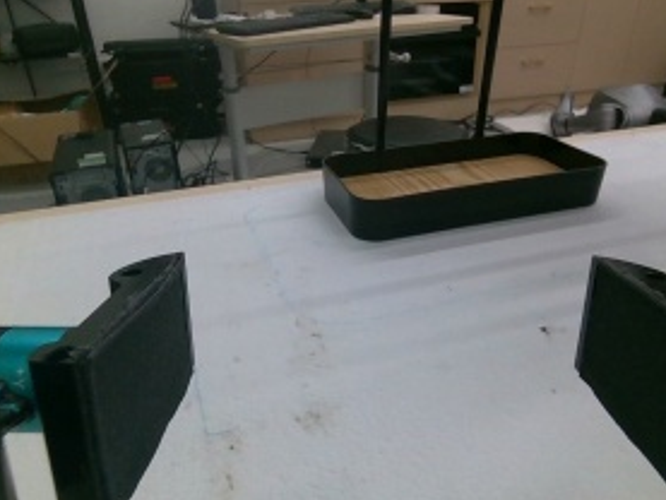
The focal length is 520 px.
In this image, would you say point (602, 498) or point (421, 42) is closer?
point (602, 498)

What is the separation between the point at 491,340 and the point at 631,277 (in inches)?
7.00

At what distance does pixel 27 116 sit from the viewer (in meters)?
2.18

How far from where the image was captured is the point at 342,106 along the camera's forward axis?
202.6cm

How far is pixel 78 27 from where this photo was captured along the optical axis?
2.49m

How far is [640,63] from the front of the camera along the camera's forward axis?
2.99m

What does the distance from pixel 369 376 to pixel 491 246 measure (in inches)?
5.93

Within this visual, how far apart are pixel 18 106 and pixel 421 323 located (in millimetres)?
2667

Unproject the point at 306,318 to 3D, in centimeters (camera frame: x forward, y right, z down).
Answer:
(27.5, -1.4, 3.6)

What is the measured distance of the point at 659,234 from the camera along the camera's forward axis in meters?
0.35

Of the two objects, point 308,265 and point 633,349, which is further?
point 308,265

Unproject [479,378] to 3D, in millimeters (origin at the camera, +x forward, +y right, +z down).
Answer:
(232, 66, 58)

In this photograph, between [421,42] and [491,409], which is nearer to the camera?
[491,409]

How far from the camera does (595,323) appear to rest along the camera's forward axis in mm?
94

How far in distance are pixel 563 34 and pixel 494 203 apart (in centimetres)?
294.1

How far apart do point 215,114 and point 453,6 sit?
1.33m

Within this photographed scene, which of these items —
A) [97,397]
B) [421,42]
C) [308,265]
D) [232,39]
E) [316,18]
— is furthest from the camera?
[421,42]

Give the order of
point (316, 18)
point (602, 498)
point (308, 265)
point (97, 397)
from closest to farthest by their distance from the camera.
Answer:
point (97, 397) → point (602, 498) → point (308, 265) → point (316, 18)

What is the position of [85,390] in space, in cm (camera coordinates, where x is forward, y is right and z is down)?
(6.4, -3.1, 1.7)

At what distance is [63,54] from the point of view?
103.01 inches

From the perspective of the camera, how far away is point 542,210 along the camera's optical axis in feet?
1.24

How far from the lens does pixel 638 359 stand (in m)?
0.08

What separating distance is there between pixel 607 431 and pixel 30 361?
20.9 centimetres
